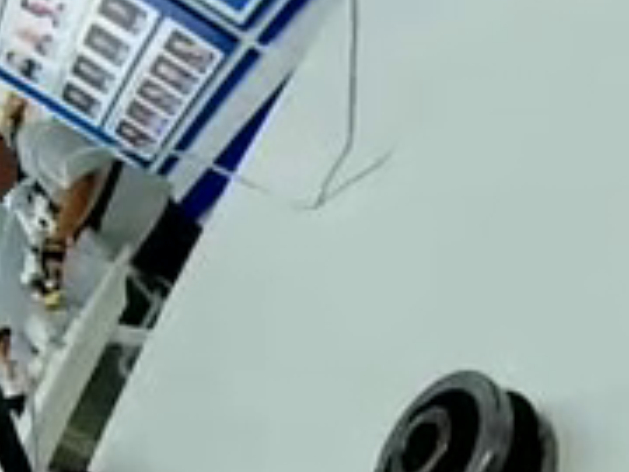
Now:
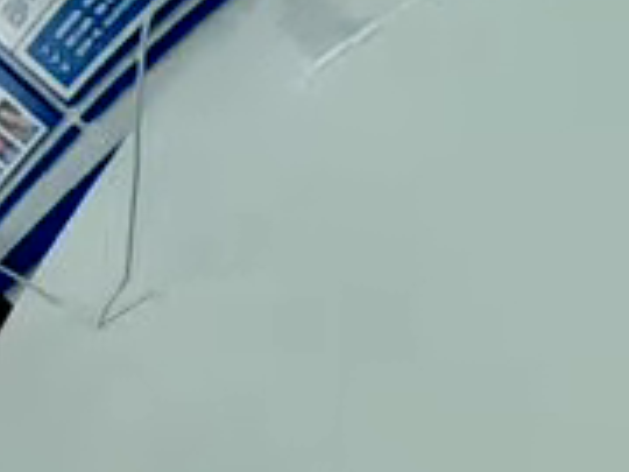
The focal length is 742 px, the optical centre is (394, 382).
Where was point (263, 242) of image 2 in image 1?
[521, 81]
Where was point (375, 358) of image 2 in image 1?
out of view
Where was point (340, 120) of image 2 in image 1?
out of view
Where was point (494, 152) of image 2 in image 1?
out of view
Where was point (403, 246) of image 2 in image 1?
out of view
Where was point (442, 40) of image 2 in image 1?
out of view
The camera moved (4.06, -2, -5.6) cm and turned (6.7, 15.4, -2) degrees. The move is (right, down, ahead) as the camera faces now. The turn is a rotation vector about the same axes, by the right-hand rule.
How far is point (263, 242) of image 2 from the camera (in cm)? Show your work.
Same point in image 1: (521, 81)
Lens distortion: too large to triangulate
Estimated depth: about 35.4 cm
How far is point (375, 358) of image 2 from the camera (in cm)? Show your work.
Same point in image 1: out of view, so can't triangulate
Estimated depth: about 22.8 cm
